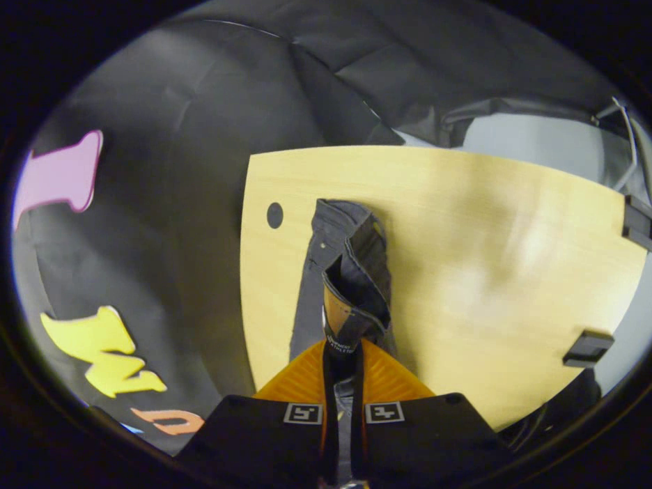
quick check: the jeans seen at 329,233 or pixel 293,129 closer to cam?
The jeans seen at 329,233.

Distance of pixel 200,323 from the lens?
465 millimetres.

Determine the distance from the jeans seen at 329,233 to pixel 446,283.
191 millimetres.

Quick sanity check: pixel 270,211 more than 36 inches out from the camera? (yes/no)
No.

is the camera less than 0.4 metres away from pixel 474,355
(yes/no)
Yes.

